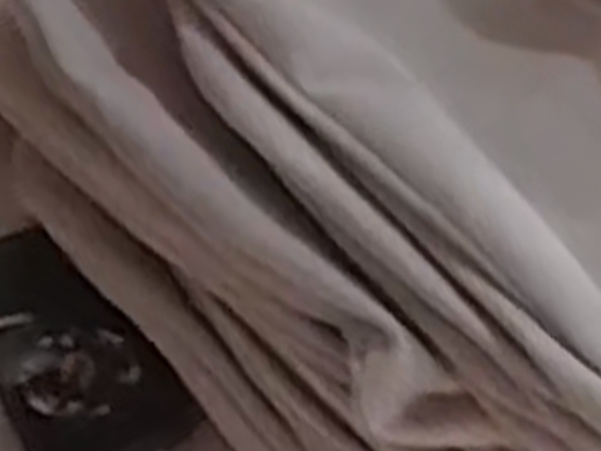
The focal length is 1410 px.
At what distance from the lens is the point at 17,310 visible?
768 mm

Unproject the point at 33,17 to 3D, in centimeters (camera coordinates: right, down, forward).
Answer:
(-13.4, -10.6, 72.9)

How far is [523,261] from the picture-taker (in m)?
0.58

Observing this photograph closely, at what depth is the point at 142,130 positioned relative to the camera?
2.270ft

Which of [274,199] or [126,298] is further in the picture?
[126,298]

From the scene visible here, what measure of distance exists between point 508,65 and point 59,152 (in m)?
0.24

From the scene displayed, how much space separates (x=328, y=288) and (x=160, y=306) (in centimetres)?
11.0

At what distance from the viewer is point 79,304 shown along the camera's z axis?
75.9cm

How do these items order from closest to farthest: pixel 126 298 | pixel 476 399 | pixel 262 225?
pixel 476 399 → pixel 262 225 → pixel 126 298

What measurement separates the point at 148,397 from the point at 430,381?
18.3 cm

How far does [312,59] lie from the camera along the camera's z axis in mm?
653

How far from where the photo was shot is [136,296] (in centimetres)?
72.0

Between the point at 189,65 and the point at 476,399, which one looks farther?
the point at 189,65

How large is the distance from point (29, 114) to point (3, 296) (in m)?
0.10

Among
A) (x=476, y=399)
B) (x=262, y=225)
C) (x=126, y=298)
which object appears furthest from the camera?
(x=126, y=298)

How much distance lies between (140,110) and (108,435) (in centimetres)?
16.4

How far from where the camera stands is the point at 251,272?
65.3 centimetres

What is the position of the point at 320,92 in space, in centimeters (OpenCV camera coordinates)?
(0.9, -6.1, 64.7)

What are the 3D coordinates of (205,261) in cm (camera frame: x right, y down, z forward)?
(-4.4, 1.7, 66.8)

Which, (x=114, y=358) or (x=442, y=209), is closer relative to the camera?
(x=442, y=209)

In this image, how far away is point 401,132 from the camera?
0.63m

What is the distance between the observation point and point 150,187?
2.263ft

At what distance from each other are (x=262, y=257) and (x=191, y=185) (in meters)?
0.05
